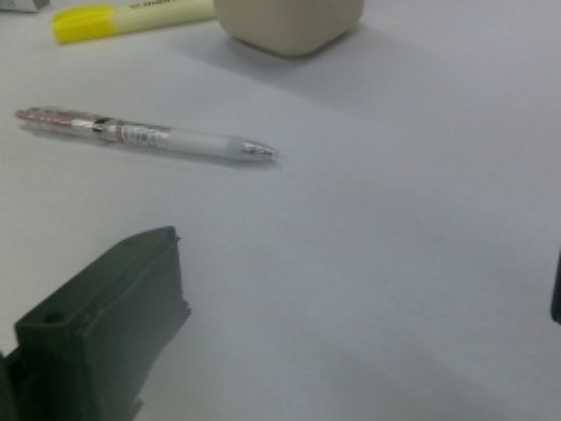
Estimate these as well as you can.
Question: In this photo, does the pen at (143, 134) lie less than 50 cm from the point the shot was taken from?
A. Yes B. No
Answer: A

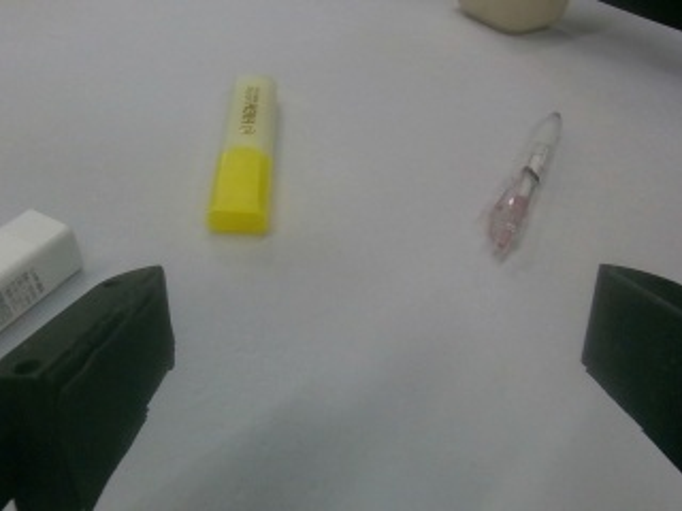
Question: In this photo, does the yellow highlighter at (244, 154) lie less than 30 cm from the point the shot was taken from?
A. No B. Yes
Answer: B

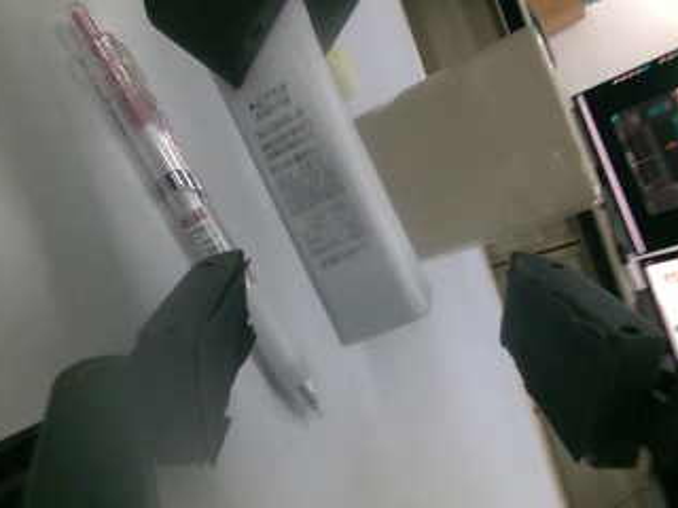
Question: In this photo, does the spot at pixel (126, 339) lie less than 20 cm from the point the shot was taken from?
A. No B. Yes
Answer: B

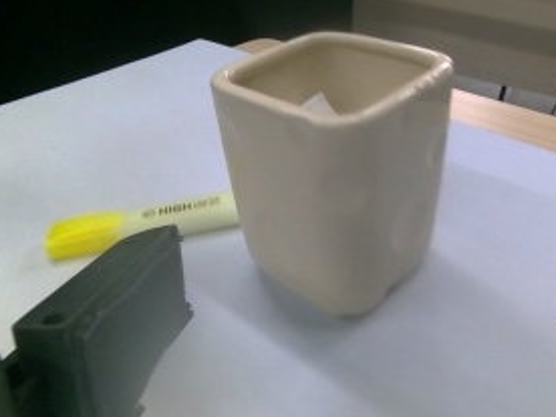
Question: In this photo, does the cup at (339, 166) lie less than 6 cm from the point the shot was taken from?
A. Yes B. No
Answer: B

